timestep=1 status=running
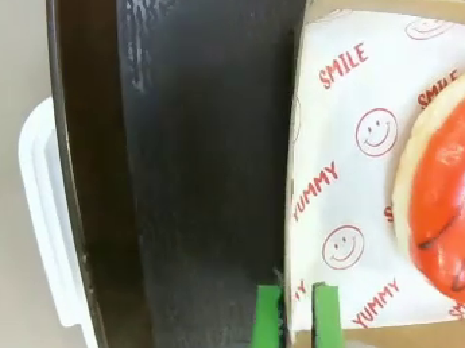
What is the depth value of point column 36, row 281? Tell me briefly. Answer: 380mm or so.
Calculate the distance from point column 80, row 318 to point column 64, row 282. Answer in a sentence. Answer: My estimate is 35mm.
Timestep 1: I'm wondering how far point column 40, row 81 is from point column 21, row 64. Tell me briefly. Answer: roughly 20mm
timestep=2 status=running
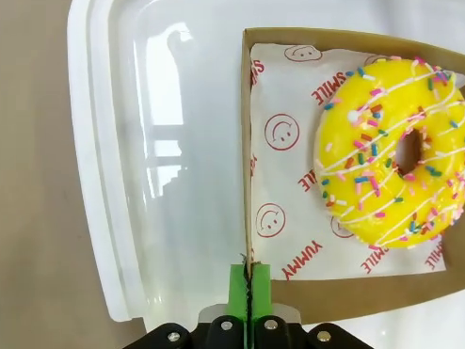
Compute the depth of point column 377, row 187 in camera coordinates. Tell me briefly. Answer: Depth: 135mm.
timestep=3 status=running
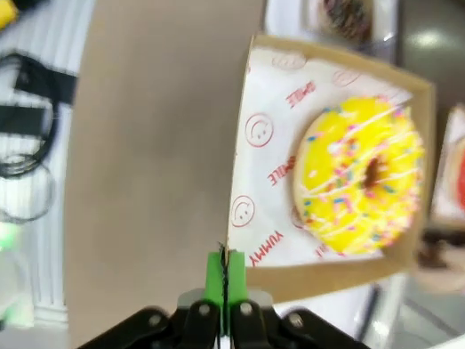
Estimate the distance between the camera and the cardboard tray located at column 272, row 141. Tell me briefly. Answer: About 180mm from the camera.
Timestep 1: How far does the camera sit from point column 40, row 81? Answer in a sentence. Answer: I'd estimate 335mm.
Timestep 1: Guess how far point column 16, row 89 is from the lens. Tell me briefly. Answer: About 333mm from the camera.
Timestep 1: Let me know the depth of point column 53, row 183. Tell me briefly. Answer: Roughly 339mm.
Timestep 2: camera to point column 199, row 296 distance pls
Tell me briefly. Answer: About 166mm from the camera.
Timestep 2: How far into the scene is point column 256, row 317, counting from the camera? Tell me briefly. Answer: 105mm.
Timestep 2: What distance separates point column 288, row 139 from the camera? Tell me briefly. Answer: Estimated at 161mm.
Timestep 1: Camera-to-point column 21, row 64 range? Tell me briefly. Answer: 328mm from the camera.
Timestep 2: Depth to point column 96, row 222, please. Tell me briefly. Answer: Roughly 136mm.
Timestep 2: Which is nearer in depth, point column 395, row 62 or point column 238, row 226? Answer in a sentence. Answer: Pretty sure it's point column 395, row 62.
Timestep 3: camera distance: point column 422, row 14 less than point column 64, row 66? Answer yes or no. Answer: yes
